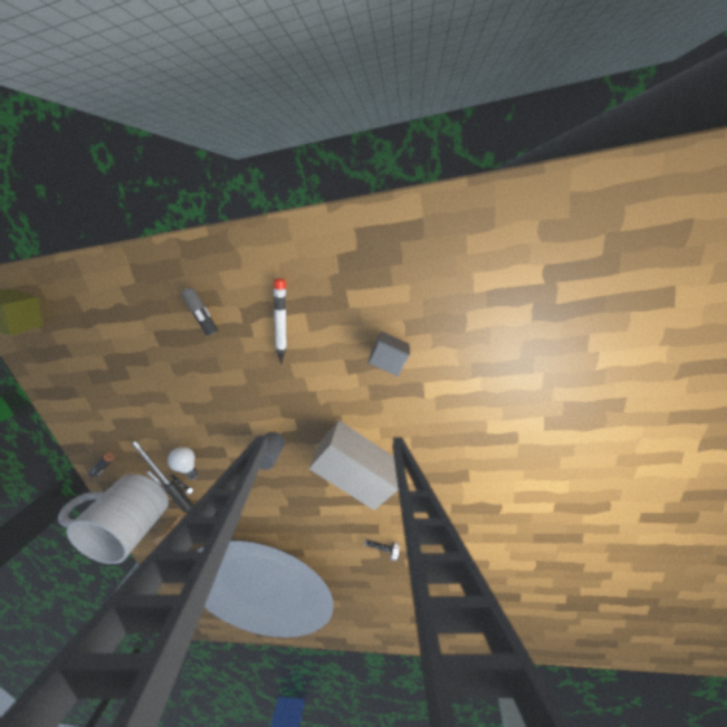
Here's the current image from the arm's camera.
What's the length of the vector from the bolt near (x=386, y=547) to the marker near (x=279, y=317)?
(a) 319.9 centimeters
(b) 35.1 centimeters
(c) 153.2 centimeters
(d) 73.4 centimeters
b
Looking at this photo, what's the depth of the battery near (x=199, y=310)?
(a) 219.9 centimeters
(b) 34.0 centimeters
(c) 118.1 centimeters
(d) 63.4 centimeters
b
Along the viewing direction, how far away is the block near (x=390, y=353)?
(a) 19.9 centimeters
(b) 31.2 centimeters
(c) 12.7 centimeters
b
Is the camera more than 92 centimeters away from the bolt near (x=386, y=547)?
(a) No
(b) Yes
a
